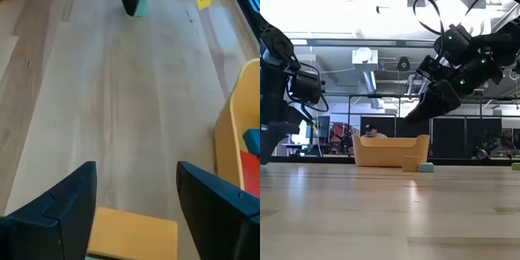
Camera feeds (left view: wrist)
In this photo, of the tan rectangular block at x=131, y=232 and point x=23, y=174, the one closer to the camera is the tan rectangular block at x=131, y=232.
The real-world distance between point x=81, y=56 and the tan rectangular block at x=131, y=232 is approximately 22.1 cm.
The camera sees point x=8, y=118 at a depth of 22.5 cm.
The camera is separated from point x=16, y=172 by 19.7 cm.
The distance separating point x=23, y=174 and point x=8, y=118 is roughly 6.4 cm.
